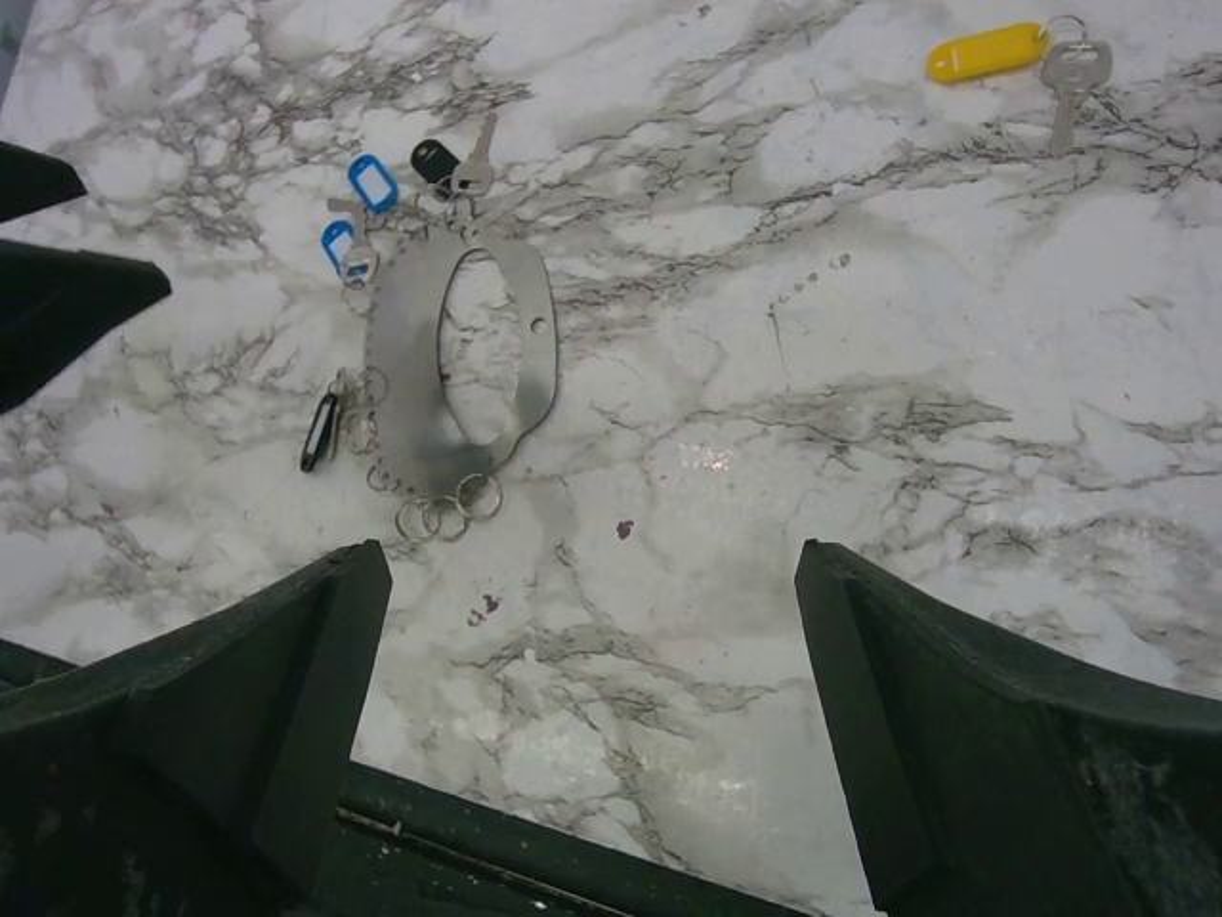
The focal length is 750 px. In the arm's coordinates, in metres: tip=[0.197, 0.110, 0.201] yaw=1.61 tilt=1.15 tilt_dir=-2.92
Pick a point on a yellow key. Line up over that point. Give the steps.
Yellow key: at (1016, 46)
Spot straight below the gripper: (773, 607)
Error right in the picture ≈ 0.123 m
Error up in the picture ≈ 0.236 m
Picture right, in the arm's axes = (cos(yaw), sin(yaw)) = (cos(1.61), sin(1.61)) = (-0.039, 0.999)
Picture up, in the arm's axes = (-sin(yaw), cos(yaw)) = (-0.999, -0.039)
Move = error right × picture right + error up × picture up = 0.123 × (-0.039, 0.999) + 0.236 × (-0.999, -0.039) = (-0.241, 0.114) m
Goal = tip + move = (0.197, 0.110) + (-0.241, 0.114) = (-0.044, 0.224) m
Distance to move = √((-0.241)² + 0.114²) = 0.267 m
Lined up before the move (within 0.02 m)? 0.267 ≥ 0.02, so no
